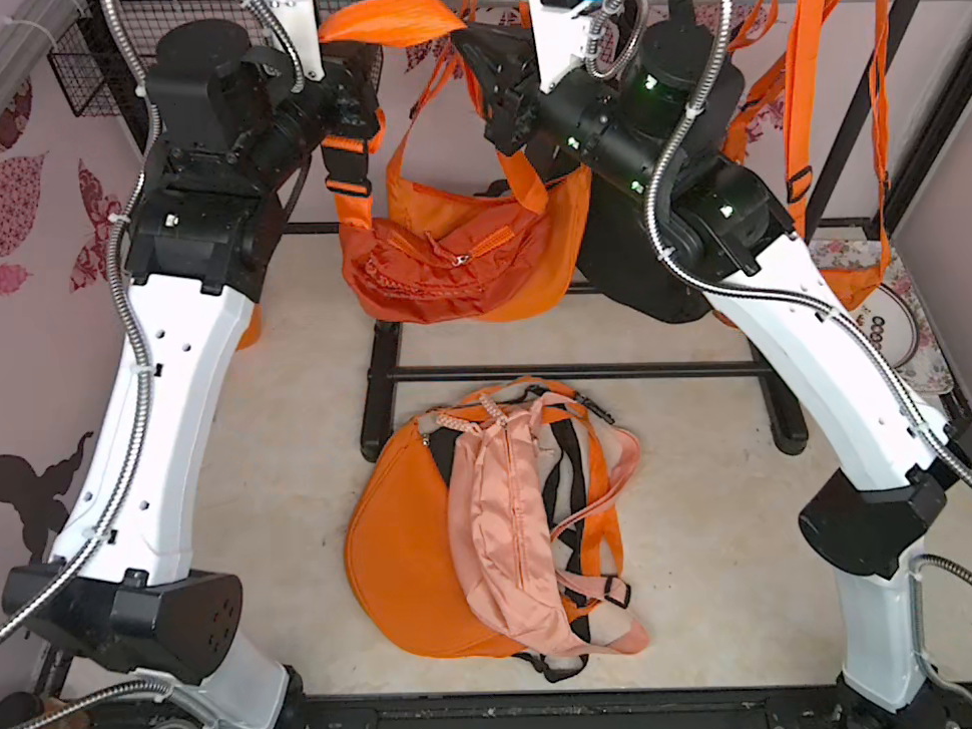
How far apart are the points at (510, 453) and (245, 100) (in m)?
0.551
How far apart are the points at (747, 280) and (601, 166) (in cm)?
13.1
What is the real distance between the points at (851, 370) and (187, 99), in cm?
45.2
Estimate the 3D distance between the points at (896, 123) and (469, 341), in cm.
75.8
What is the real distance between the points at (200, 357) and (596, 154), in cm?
29.7
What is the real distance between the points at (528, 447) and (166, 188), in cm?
55.4
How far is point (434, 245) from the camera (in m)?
0.845
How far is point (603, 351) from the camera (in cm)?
108.0
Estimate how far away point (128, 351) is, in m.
0.439
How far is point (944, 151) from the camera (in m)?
1.123
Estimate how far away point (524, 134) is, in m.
0.561
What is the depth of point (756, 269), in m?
0.482
